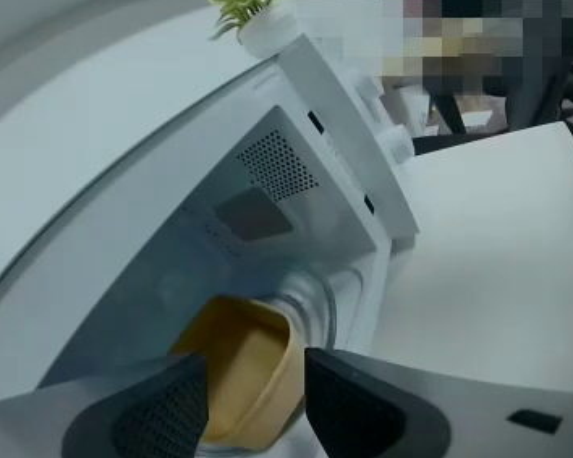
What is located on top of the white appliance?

A green plant in a white pot is on top of the appliance.

How far back from the lens is the open microwave at (331, 161)?

The open microwave at (331, 161) sits about 21.2 centimeters away.

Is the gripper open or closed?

The gripper is open.

Which one's nearer, pixel (308, 175) or pixel (196, 34)?

Closer: pixel (308, 175)

Of pixel (376, 408) and pixel (471, 311), which lies nearer to the camera?

It's pixel (376, 408).

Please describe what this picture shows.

The picture shows a gripper with dark, textured fingers in front of an open white microwave that holds a yellowish container, with a pale surface to the right.

How far is it from the open microwave at (331, 161) over to pixel (245, 350)?

My estimate is 21.0 centimeters.

